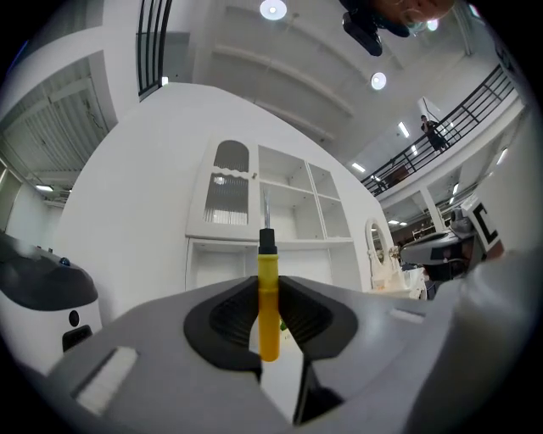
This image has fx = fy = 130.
**Question:** How far off is the point at (225, 275) from whoever took this picture?
[A] 1360mm
[B] 2911mm
[C] 635mm
**Answer:** C

**Question:** So how far away from us is the screwdriver near (269, 297) in this picture?
[A] 149mm
[B] 102mm
[C] 70mm
**Answer:** B

**Question:** is the point at (296, 156) behind the point at (281, 141) depth-wise
[A] Yes
[B] No
**Answer:** B

**Question:** What's the camera depth reading for the point at (326, 278)?
[A] 1766mm
[B] 870mm
**Answer:** B

**Question:** which of the point at (284, 136) and the point at (241, 219) does the camera see from farther away
[A] the point at (284, 136)
[B] the point at (241, 219)
**Answer:** A

